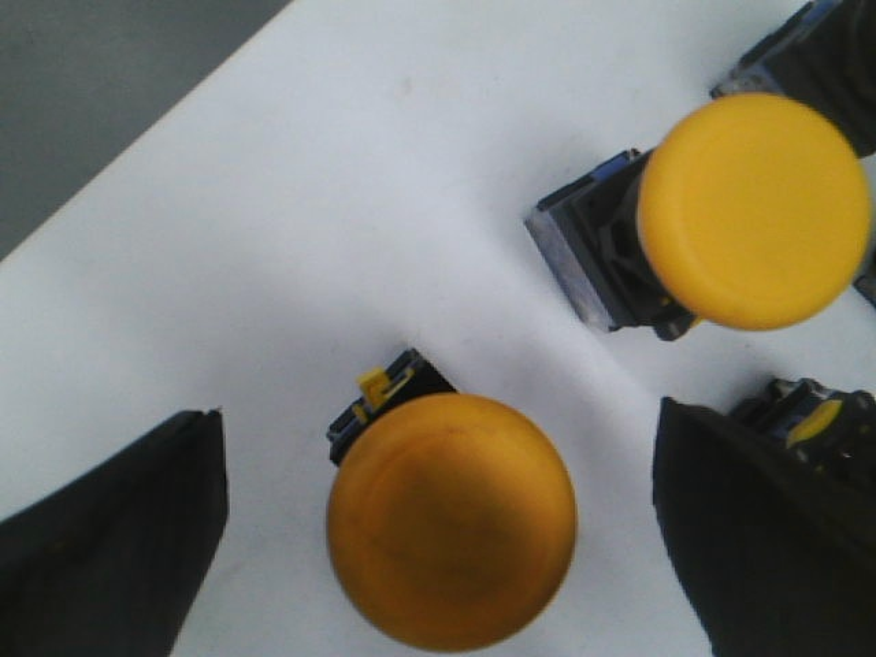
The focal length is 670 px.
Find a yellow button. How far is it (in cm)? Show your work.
Position in the image: (756, 197)
Endpoints: (690, 115), (819, 309)
Apparent span = √((819 − 690)² + (309 − 115)²) = 233 px
Real span ≈ 3.7 cm
Depth = focal length × real span / apparent span = 670 × 3.7 / 233 = 10.6 cm
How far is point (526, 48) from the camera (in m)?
0.181
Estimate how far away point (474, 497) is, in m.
0.101
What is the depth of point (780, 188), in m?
0.108
